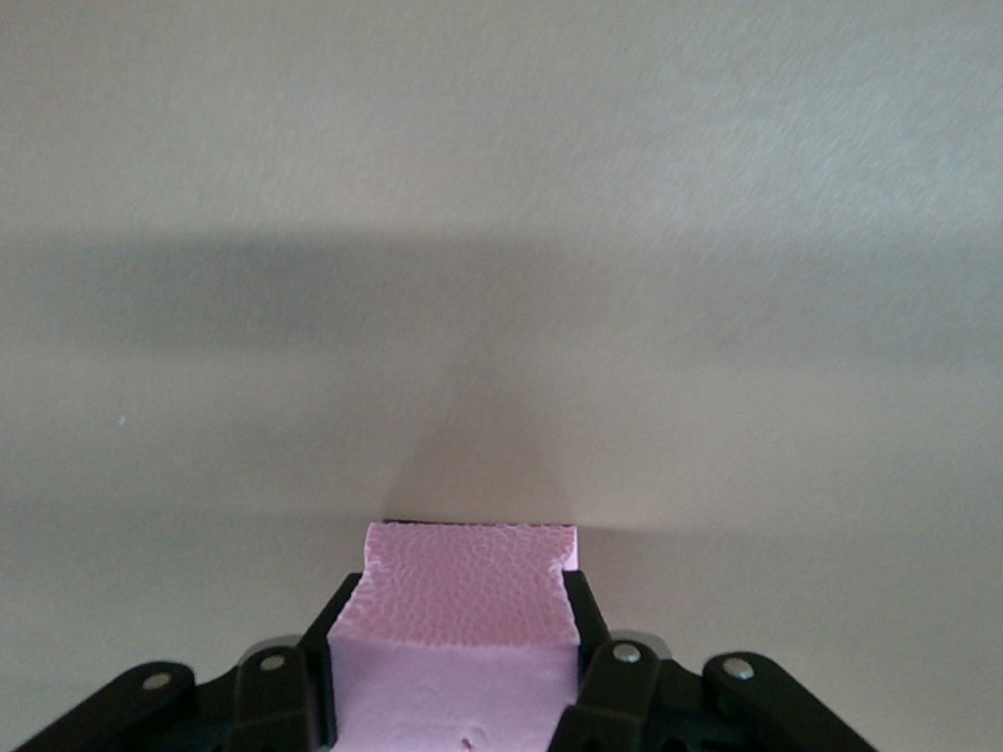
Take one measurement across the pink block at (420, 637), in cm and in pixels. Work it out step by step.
Actual size ≈ 5.1 cm
Edges: (329, 637), (577, 637)
Size in pixels = 577 - 329 = 248 px
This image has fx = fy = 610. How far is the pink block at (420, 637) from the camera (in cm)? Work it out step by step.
Distance = focal length · actual size / size in pixels = 610 · 5.1 / 248 = 12.5 cm
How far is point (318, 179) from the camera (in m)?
0.16
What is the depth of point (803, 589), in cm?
17.4
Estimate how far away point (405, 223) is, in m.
0.16
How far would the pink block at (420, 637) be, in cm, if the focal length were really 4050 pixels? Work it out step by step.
Distance = focal length · actual size / size in pixels = 4050 · 5.1 / 248 = 83.3 cm
